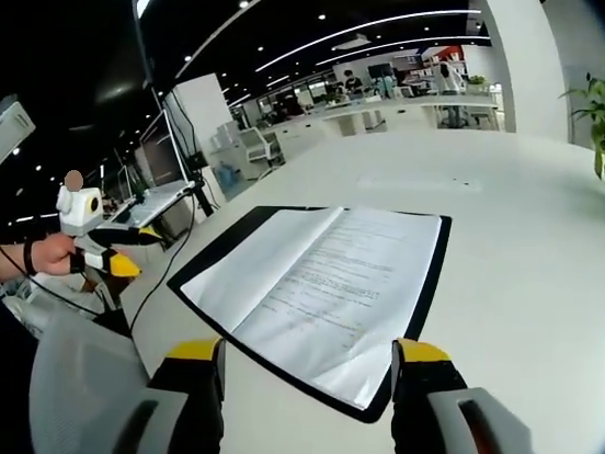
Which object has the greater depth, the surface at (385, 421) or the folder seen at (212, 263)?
The folder seen at (212, 263).
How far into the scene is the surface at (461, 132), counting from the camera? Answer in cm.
72.5 centimeters.
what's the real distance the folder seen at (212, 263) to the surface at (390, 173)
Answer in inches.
18.4 inches.
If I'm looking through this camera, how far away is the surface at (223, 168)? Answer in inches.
158.9 inches.
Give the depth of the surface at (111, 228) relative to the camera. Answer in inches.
11.4 inches.
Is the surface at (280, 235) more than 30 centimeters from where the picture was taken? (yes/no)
Yes.
